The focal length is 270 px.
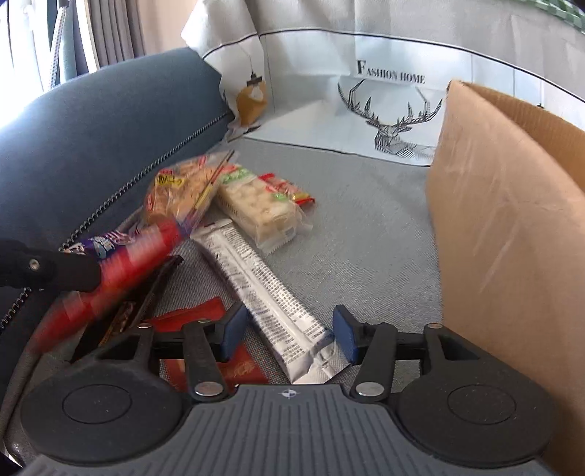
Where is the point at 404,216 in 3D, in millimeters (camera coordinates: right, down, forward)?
(111, -27, 246)

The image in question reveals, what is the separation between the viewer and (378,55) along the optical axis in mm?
383

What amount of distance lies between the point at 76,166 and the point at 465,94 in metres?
0.327

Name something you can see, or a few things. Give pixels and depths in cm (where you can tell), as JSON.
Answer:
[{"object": "open cardboard box", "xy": [512, 227], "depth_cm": 9.2}, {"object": "small red sachet", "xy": [194, 317]}, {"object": "white deer-print cloth", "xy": [366, 106], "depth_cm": 43.5}, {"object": "dark packet", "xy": [146, 293], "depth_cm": 17.9}, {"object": "long silver-white bar", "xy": [265, 293], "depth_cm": 18.1}]

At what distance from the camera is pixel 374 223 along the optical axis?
0.785 feet

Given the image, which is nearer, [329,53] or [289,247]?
[289,247]

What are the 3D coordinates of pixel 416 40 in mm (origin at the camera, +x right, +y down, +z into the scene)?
(227, -365, 347)

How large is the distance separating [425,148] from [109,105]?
1.366 ft

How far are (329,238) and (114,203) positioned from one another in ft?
0.719

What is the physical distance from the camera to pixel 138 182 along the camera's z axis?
0.879 feet

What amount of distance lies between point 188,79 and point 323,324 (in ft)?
1.157

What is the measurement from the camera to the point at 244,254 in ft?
0.688

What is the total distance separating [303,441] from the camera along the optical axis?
1.63 inches

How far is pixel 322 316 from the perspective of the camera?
176 millimetres

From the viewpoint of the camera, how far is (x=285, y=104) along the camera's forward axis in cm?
45.6

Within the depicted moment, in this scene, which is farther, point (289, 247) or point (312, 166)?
point (312, 166)

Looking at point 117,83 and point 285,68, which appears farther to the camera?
point 285,68

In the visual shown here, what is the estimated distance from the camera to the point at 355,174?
30.1 centimetres
